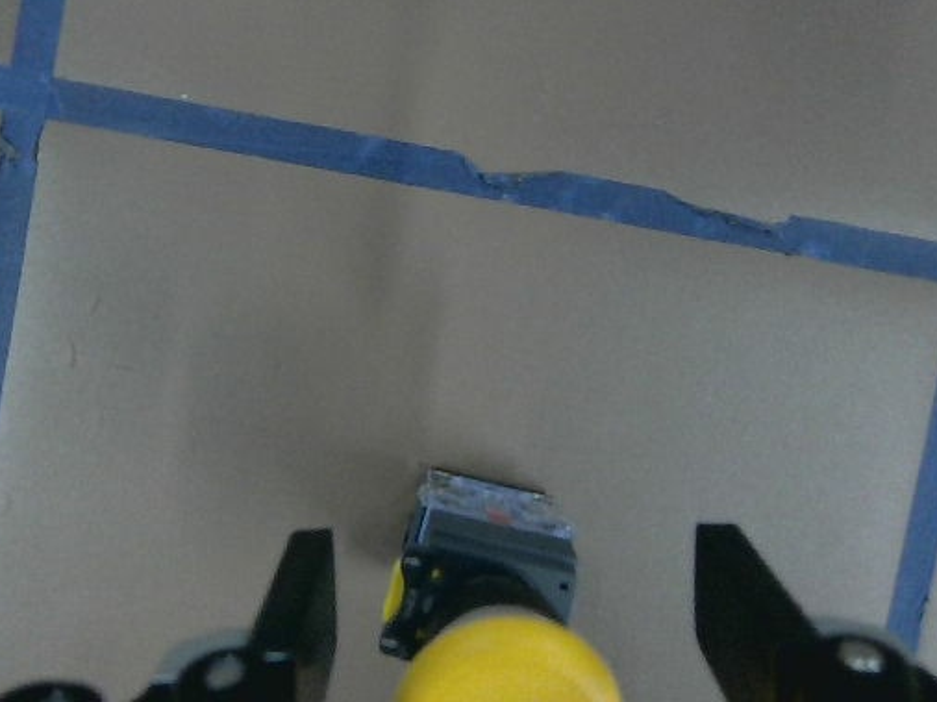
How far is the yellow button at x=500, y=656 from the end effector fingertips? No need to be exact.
roughly 2 centimeters

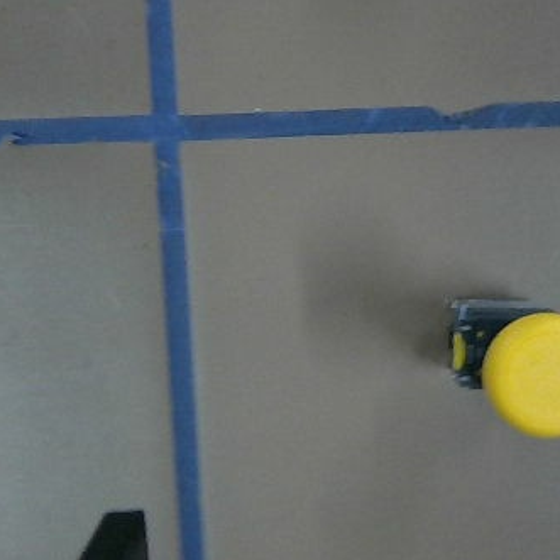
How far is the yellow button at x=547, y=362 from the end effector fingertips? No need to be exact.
roughly 10 centimeters

